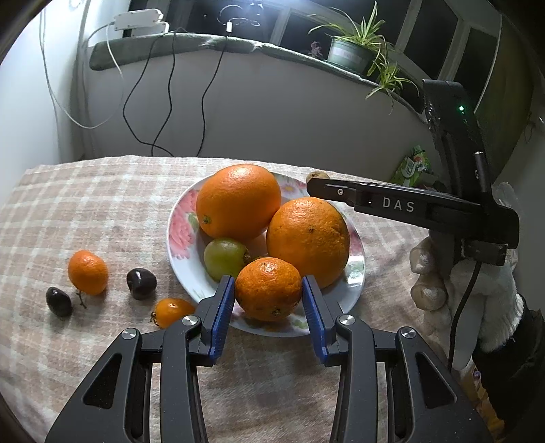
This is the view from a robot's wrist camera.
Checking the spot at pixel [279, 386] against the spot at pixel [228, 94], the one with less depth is the spot at pixel [279, 386].
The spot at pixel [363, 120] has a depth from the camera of 58.0 cm.
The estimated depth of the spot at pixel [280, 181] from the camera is 23.7 cm.
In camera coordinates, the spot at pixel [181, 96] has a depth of 40.0 cm.
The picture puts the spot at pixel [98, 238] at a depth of 15.5 cm.
